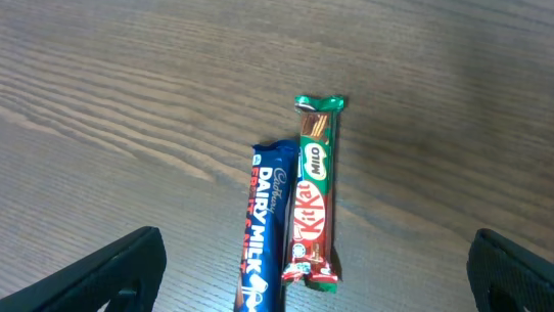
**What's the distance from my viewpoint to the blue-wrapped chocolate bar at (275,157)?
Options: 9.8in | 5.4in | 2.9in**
9.8in

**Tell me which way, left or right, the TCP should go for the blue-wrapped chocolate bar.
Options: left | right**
left

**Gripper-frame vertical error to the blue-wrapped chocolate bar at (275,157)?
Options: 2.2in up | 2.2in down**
2.2in down

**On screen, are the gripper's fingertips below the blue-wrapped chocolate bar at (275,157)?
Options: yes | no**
yes

